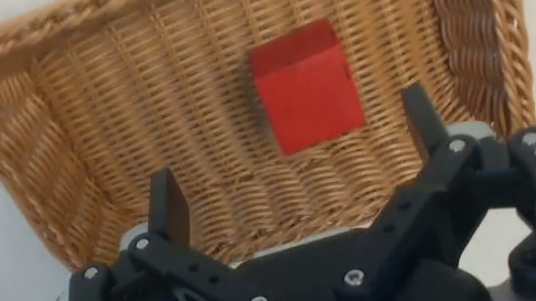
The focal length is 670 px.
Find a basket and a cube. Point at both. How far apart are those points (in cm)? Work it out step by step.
Basket: pixel (19, 107), depth ≈ 40.5 cm
Cube: pixel (307, 86), depth ≈ 35.7 cm
Difference in the image plane ≈ 16.6 cm
Depth difference = 40.5 − 35.7 = 4.8 cm
Straight-line distance = √(difference in the image plane² + depth difference²) = √(16.6² + 4.8²) = 17.3 cm
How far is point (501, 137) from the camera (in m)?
0.393
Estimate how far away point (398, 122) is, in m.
0.431
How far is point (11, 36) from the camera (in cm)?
34.8
